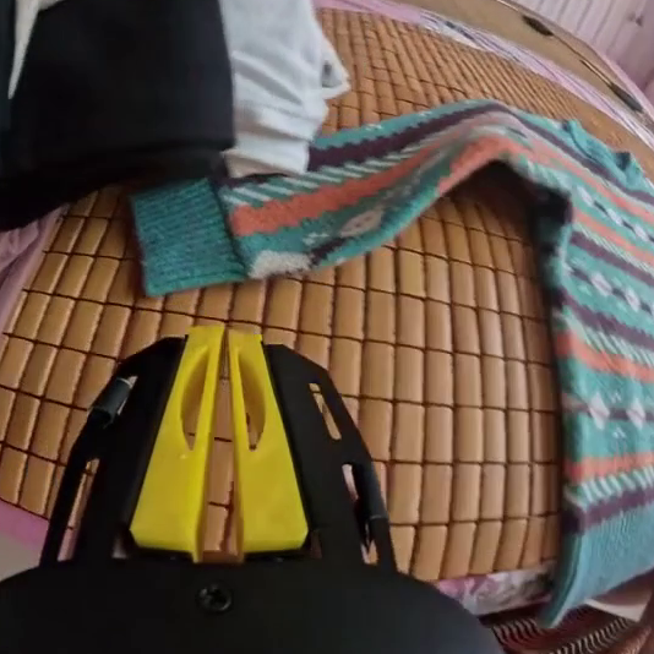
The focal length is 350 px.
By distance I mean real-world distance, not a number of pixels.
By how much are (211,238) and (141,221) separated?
0.095 m

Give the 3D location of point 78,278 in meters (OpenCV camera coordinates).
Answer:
(-0.296, -0.061, 0.340)

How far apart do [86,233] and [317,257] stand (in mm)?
304

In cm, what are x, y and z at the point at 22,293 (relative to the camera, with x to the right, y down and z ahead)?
(-37.0, -4.4, 31.1)

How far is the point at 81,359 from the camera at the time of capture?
12.16 inches

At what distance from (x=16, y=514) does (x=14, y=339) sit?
8.21 inches

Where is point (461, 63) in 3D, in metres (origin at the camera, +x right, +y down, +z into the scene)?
(0.442, -0.742, 0.819)

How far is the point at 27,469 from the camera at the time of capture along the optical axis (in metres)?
0.250

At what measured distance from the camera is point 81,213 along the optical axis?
371 millimetres

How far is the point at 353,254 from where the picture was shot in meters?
0.415

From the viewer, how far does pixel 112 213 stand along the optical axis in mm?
382

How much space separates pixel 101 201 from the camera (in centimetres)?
38.5

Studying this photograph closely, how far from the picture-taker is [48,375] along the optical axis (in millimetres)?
292

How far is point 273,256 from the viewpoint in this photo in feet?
1.288

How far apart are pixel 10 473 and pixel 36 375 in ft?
0.387

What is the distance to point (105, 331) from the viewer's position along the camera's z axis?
1.078 ft
